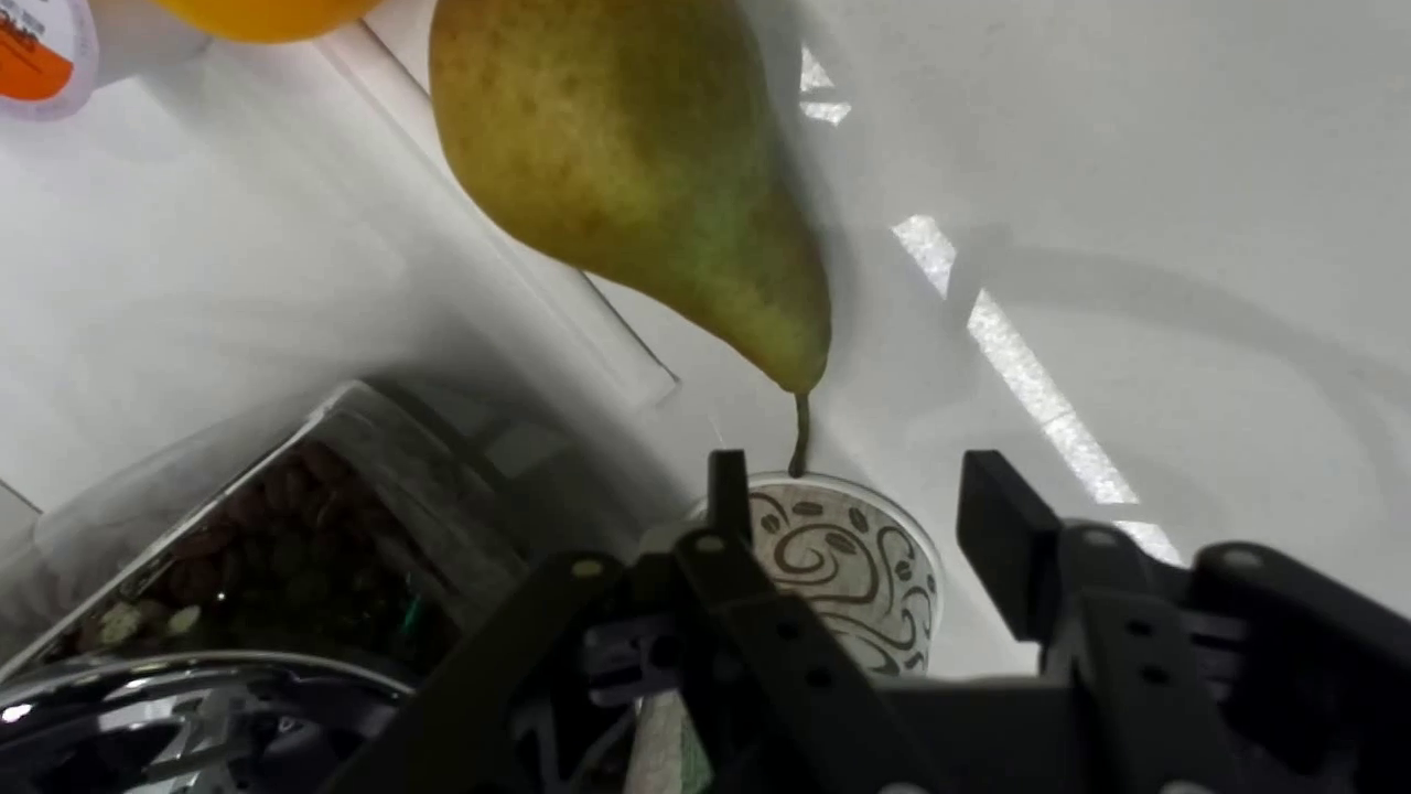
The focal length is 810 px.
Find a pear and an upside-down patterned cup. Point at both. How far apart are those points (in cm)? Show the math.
Pear: at (660, 165), depth ≈ 14.5 cm
Upside-down patterned cup: at (838, 562), depth ≈ 21.4 cm
Difference across the image ≈ 9.5 cm
Depth difference = 21.4 - 14.5 = 6.9 cm
Total distance = √(difference across the image² + depth difference²) = √(9.5² + 6.9²) = 11.7 cm
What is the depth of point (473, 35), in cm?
13.8
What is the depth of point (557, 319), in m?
0.229
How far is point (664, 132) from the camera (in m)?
0.143
